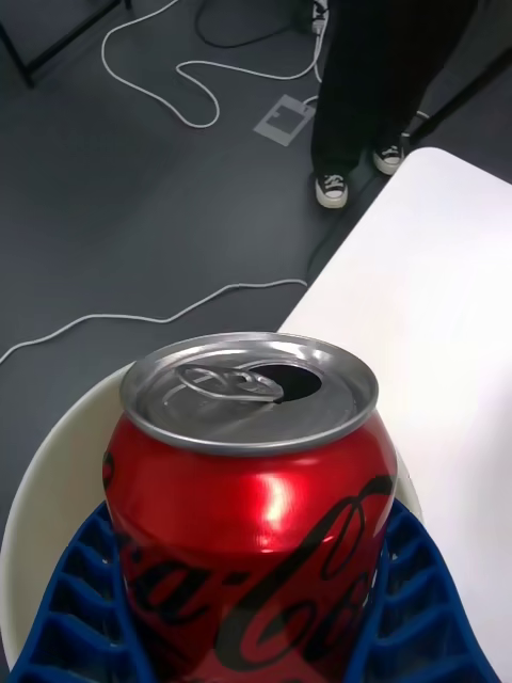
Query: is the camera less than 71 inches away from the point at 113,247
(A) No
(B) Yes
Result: B
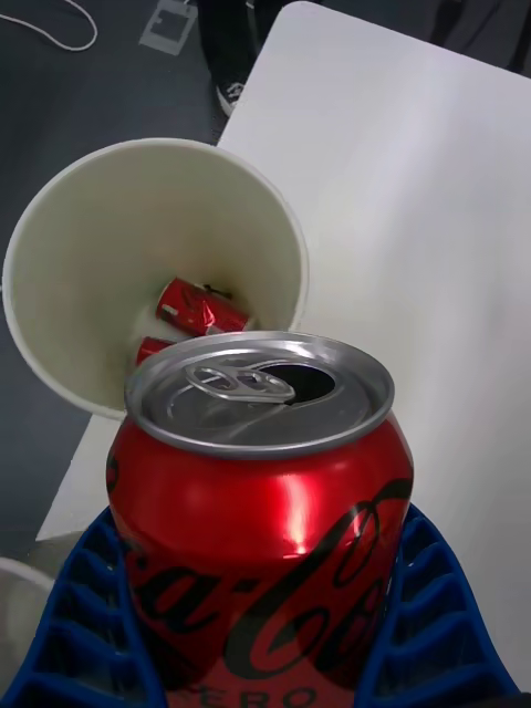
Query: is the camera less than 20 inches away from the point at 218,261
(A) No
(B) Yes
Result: B
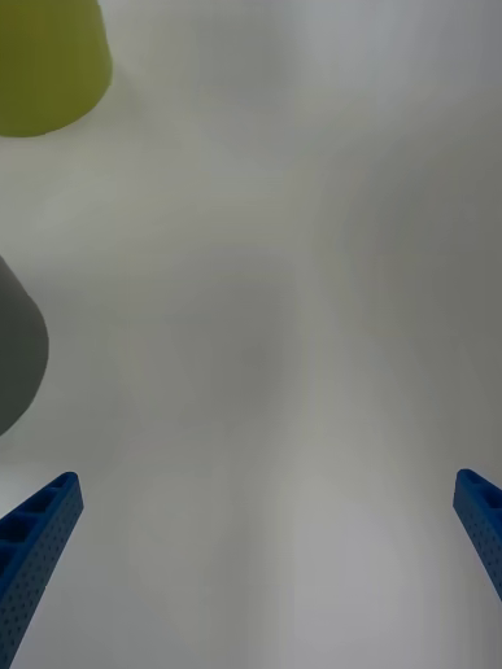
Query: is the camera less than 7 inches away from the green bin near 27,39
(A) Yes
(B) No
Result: B
